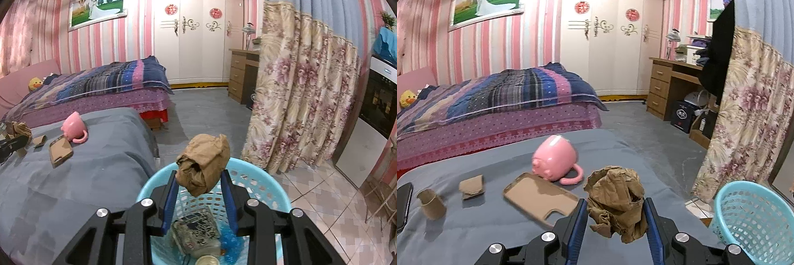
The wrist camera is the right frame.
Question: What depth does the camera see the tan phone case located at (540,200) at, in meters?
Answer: approximately 0.290 m

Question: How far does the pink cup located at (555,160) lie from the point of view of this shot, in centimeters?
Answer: approximately 31.2 cm

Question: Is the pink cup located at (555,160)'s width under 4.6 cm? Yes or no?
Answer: no

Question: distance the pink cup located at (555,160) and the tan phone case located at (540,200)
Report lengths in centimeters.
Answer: approximately 7.5 cm

